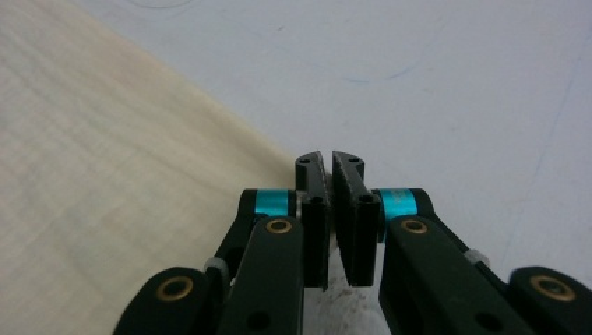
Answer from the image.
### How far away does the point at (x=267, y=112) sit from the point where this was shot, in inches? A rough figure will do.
Around 6 in

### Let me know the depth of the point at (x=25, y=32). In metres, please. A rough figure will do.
Around 0.17 m

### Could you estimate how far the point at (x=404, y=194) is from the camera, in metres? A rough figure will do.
Around 0.08 m

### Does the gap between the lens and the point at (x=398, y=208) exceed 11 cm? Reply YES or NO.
NO

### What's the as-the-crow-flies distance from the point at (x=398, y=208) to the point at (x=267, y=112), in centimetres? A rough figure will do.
Around 8 cm

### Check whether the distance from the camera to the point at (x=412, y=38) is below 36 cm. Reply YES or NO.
YES

